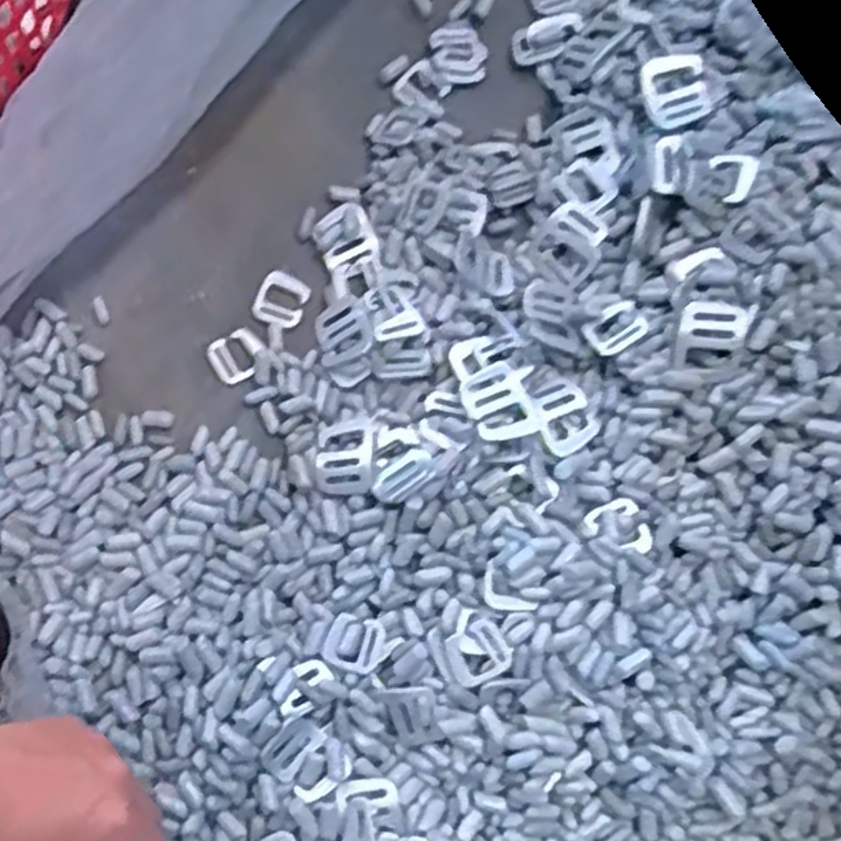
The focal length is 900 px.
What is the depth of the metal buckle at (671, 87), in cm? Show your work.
Edges: (676, 54), (676, 130)
Actual size ≈ 4.6 cm
Apparent size = 130 − 54 = 76 px
Depth = focal length × actual size ÷ apparent size = 900 × 4.6 ÷ 76 = 54.5 cm
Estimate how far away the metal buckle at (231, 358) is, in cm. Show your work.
Edges: (212, 369), (263, 343)
Actual size ≈ 3.5 cm
Apparent size = √((263 − 212)² + (369 − 343)²) = 57 px
Depth = focal length × actual size ÷ apparent size = 900 × 3.5 ÷ 57 = 55.3 cm
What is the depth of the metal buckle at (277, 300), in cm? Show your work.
Edges: (289, 273), (268, 325)
Actual size ≈ 3.4 cm
Apparent size = √((289 − 268)² + (325 − 273)²) = 56 px
Depth = focal length × actual size ÷ apparent size = 900 × 3.4 ÷ 56 = 54.6 cm
